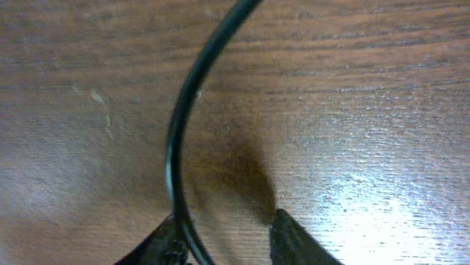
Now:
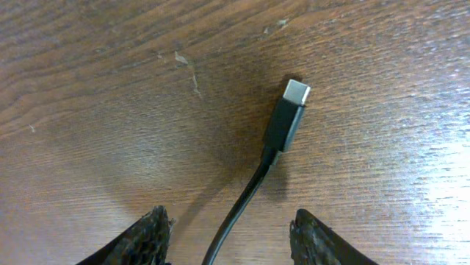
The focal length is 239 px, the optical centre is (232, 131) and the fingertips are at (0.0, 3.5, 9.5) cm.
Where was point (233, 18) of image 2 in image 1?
[156, 75]
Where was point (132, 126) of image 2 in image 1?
[24, 149]
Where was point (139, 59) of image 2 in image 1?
[50, 84]
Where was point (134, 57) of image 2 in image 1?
[44, 80]
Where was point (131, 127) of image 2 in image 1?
[22, 150]
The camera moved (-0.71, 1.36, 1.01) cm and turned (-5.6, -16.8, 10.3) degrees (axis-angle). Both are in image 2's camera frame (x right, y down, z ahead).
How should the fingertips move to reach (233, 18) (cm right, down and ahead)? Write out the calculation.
Same point in image 1: (156, 75)
Lens distortion: small
Corrected for the turn = (156, 75) rotated by (5.6, 16.8, -10.3) degrees = (217, 61)
Disparity in y = 61 - 18 = 43 px
Pixels from centre = 61 - 131 = -70 px
Depth = (focal length * move down - pixels from centre * move ahead) / disparity = (239 * 1.36 - (-70) * 1.01) / 43 = (325.04 - (-70.7)) / 43 = 395.74 / 43 = 9.2 cm
Right of the camera = (x - centre x) * depth / focal length = (233 - 232) * 9.2 / 239 = 0.0 cm
Down from the camera = (y - centre y) * depth / focal length = (18 - 131) * 9.2 / 239 = -4.3 cm
From the fingertips = (right, down, depth) - fingertips = (0.0, -4.3, 9.2) - (0.0, 3.5, 9.5) = (0.0, -7.8, -0.3) cm
Would the fingertips close on that exact spot? no
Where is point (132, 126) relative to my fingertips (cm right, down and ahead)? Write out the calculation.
Same point in image 1: (24, 149)
Lens distortion: small
Corrected for the turn = (24, 149) rotated by (5.6, 16.8, -10.3) degrees = (128, 149)
Disparity in y = 149 - 126 = 23 px
Pixels from centre = 149 - 131 = 18 px
Depth = (focal length * move down - pixels from centre * move ahead) / disparity = (239 * 1.36 - 18 * 1.01) / 23 = (325.04 - 18.18) / 23 = 306.86 / 23 = 13.3 cm
Right of the camera = (x - centre x) * depth / focal length = (132 - 232) * 13.3 / 239 = -5.6 cm
Down from the camera = (y - centre y) * depth / focal length = (126 - 131) * 13.3 / 239 = -0.3 cm
From the fingertips = (right, down, depth) - fingertips = (-5.6, -0.3, 13.3) - (0.0, 3.5, 9.5) = (-5.6, -3.8, 3.8) cm
Would the fingertips close on that exact spot? no
